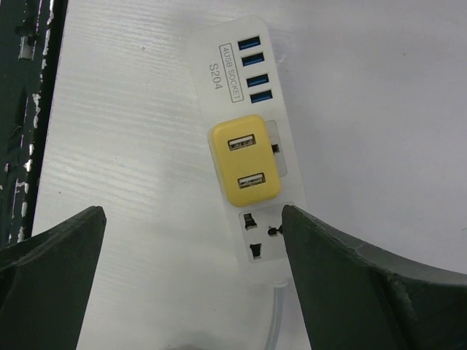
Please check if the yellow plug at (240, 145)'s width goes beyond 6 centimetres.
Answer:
nope
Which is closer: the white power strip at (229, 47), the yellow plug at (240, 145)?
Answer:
the yellow plug
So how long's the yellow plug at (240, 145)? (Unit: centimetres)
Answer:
3.9 centimetres
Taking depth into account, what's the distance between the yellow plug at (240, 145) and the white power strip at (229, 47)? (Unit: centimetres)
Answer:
7.0 centimetres
